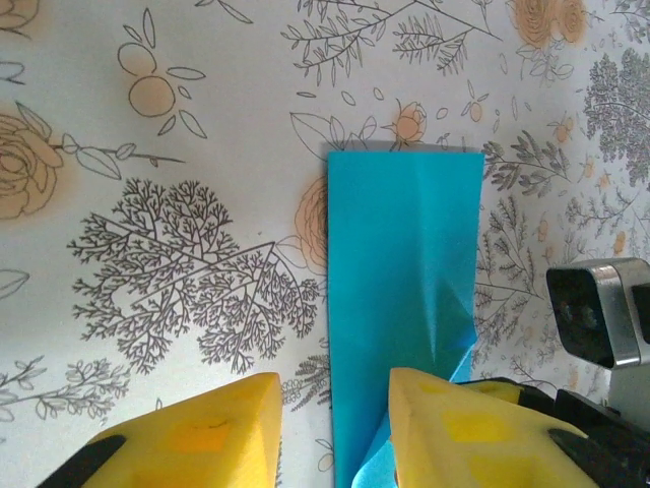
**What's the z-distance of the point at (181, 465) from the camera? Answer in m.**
0.059 metres

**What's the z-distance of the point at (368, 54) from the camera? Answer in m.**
0.155 metres

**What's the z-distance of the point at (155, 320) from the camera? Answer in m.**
0.122 metres

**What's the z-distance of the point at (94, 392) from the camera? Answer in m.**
0.115 metres

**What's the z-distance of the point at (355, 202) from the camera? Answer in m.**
0.160 metres

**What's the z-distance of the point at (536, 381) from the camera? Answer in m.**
0.273 metres

